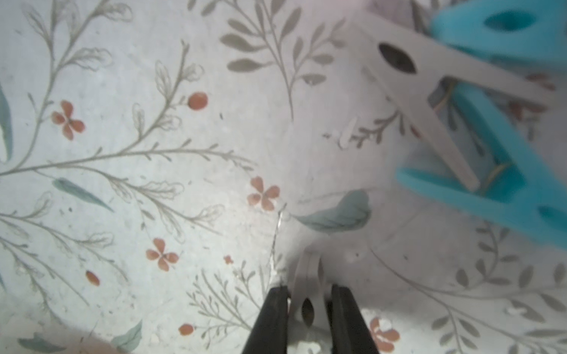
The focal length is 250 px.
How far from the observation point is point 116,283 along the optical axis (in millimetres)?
130

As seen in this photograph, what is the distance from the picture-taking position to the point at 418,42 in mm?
59

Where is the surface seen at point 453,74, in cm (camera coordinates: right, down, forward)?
(4.3, -2.4, 5.9)

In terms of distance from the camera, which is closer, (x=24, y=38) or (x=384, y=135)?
(x=384, y=135)

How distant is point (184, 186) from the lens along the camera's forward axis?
10.4 centimetres

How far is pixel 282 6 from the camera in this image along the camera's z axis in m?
0.076

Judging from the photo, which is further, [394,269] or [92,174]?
[92,174]

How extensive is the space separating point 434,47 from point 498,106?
0.030 metres

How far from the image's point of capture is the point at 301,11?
0.075 metres

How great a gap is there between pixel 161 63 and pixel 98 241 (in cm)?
8.2

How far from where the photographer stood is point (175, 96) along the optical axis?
0.095m

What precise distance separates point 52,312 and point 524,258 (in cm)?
21.2

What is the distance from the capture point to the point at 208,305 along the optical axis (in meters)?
0.119

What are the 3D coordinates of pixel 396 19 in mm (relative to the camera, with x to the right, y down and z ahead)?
(33, -43, 69)

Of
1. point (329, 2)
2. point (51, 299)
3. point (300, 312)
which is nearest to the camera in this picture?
point (329, 2)

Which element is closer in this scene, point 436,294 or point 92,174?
point 436,294

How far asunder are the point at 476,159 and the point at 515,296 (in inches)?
1.92

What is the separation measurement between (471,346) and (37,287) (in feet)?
0.656

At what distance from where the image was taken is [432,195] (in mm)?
70

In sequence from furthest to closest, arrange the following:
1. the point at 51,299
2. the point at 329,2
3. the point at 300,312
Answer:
the point at 51,299 > the point at 300,312 > the point at 329,2

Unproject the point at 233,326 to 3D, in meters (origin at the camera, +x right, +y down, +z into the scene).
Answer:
(-0.021, 0.061, 0.119)

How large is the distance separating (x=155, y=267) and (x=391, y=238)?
0.101m

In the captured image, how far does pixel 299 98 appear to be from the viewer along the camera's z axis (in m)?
0.083
